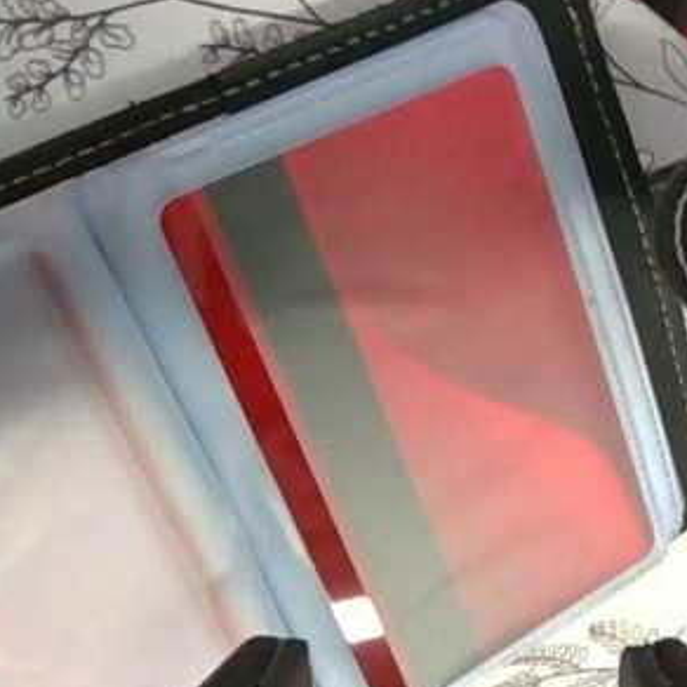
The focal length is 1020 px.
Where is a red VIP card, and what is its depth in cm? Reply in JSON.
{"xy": [375, 262], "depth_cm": 14.0}
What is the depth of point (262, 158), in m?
0.131
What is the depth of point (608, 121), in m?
0.161
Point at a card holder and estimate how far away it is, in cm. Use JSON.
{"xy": [236, 379], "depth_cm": 13.7}
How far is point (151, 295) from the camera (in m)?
0.134
